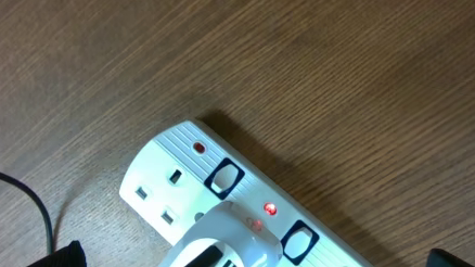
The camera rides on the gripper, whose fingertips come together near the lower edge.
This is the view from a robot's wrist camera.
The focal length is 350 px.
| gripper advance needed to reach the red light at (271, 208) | 91mm |
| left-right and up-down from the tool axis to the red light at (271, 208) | right: 9mm / down: 49mm |
